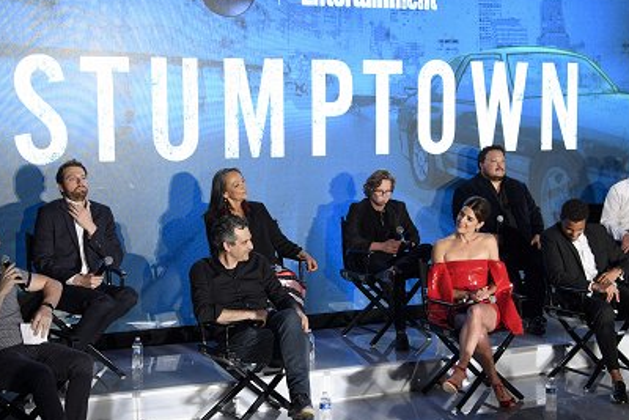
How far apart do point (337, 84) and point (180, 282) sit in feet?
5.63

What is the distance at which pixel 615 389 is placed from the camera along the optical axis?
6.65 m

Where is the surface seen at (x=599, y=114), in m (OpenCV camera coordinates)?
(2.19, -0.74, 9.04)

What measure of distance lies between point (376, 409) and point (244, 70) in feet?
8.14

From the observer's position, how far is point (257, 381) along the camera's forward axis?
6102 millimetres

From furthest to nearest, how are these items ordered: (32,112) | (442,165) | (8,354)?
1. (442,165)
2. (32,112)
3. (8,354)

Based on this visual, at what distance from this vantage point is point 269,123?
788 cm

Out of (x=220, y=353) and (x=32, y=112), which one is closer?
(x=220, y=353)

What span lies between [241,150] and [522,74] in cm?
228

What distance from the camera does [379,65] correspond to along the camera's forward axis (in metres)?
8.21

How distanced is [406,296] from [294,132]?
134 cm

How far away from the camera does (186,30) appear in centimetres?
760

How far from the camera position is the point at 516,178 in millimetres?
8754

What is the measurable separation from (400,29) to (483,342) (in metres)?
2.66

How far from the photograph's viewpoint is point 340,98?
811 centimetres

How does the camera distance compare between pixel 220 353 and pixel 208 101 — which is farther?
pixel 208 101

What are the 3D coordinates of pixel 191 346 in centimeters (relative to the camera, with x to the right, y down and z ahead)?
(-78, 87, 752)

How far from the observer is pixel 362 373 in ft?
22.6

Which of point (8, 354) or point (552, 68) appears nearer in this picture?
point (8, 354)

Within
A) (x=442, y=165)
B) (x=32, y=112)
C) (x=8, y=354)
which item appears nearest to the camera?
(x=8, y=354)

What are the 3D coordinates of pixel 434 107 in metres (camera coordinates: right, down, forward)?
(0.86, -0.73, 8.42)

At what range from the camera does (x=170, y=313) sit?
303 inches

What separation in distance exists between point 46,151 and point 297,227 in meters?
1.77
